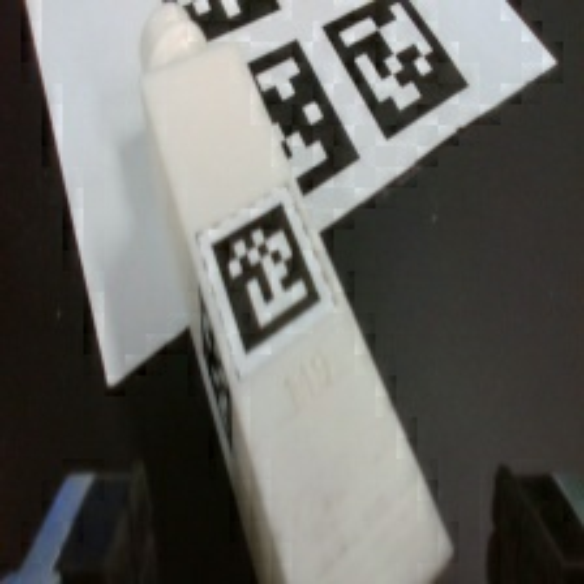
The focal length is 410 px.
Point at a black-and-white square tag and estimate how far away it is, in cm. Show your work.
Pixel: (267, 277)
Endpoints: (215, 299), (317, 259)
Size in pixels = sqrt((317 - 215)^2 + (299 - 259)^2) = 110 px
Actual size ≈ 2.5 cm
Depth = focal length * actual size / size in pixels = 410 * 2.5 / 110 = 9.3 cm
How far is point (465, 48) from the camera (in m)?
0.196
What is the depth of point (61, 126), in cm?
15.2
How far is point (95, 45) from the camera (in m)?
0.170
